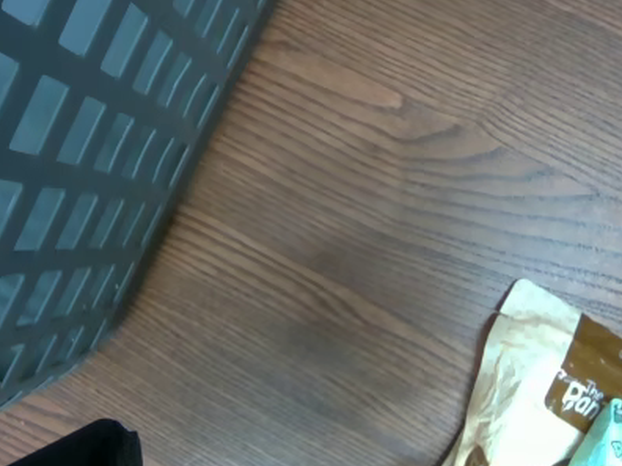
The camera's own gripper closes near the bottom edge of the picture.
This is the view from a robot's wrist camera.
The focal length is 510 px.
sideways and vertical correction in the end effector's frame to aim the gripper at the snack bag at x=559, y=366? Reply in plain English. It's 11.1 cm right and 11.5 cm down in the gripper's frame.
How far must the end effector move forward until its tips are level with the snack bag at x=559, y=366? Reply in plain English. 18.1 cm or so.
